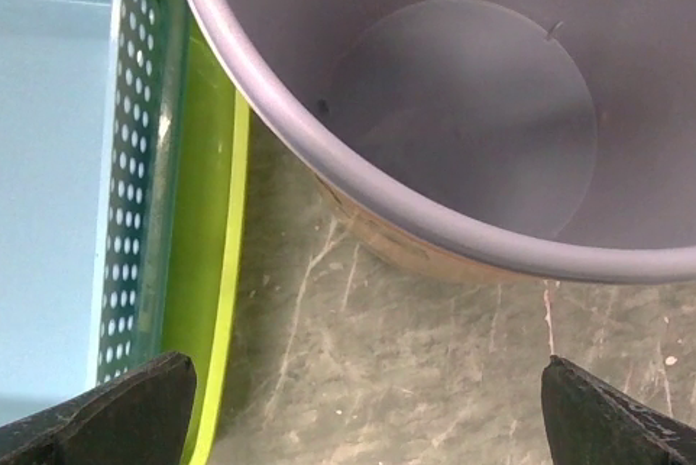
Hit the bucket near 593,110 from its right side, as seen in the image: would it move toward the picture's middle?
yes

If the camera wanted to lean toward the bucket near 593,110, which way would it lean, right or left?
right

